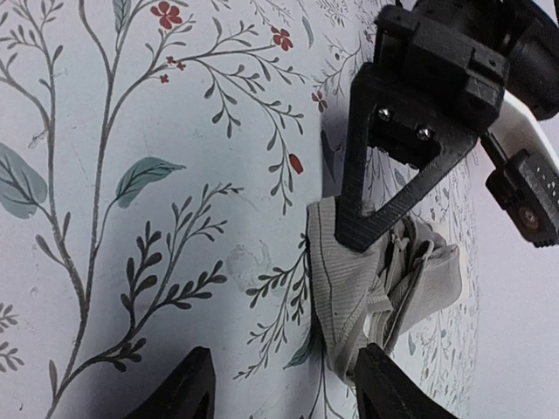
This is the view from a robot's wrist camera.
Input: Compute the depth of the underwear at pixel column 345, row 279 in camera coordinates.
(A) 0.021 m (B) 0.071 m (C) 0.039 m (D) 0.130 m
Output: D
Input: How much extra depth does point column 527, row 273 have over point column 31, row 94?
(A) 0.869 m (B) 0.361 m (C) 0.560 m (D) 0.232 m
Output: B
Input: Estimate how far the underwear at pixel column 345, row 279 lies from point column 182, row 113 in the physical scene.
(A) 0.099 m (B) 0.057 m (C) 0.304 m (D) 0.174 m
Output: A
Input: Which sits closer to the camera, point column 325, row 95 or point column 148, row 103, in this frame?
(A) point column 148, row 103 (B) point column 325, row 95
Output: A
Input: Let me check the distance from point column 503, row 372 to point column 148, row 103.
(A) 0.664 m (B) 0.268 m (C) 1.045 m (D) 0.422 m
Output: A
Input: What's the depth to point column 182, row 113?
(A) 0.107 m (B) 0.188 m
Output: A
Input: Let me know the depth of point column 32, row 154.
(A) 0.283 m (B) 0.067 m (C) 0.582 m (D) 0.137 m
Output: B
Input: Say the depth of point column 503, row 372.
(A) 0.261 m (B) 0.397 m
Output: B
